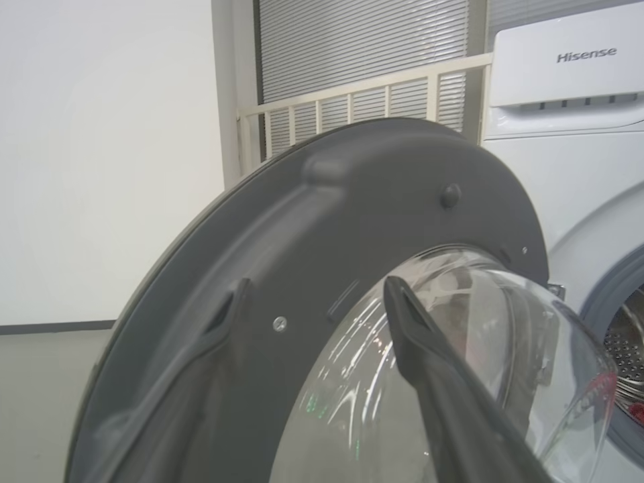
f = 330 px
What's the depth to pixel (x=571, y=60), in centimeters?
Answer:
approx. 33.5 cm
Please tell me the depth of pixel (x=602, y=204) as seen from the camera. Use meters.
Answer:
approx. 0.348 m
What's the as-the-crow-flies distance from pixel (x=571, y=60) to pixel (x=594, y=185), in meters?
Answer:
approx. 0.137 m
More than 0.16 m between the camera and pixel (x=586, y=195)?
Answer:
yes
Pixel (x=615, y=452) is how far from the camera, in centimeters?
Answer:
approx. 38.8 cm
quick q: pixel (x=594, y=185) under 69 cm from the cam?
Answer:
yes
